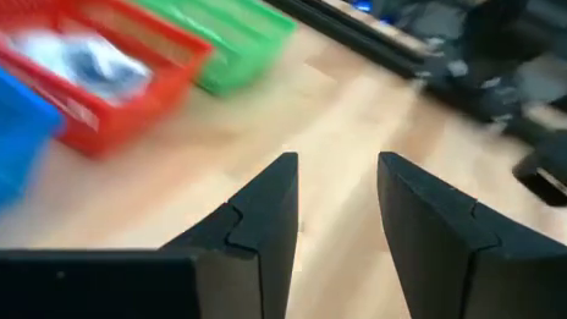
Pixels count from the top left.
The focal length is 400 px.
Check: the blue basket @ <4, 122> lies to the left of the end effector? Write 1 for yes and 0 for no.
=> 1
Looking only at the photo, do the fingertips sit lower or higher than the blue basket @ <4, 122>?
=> lower
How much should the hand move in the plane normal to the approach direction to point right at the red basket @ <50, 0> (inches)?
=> left: 8.5 in, up: 1.0 in
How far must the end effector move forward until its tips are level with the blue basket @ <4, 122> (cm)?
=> 9.5 cm
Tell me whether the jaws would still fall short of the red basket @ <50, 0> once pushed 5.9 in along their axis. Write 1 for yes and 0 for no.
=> 1
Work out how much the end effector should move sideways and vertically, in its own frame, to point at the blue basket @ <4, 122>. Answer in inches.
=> left: 6.7 in, down: 1.0 in
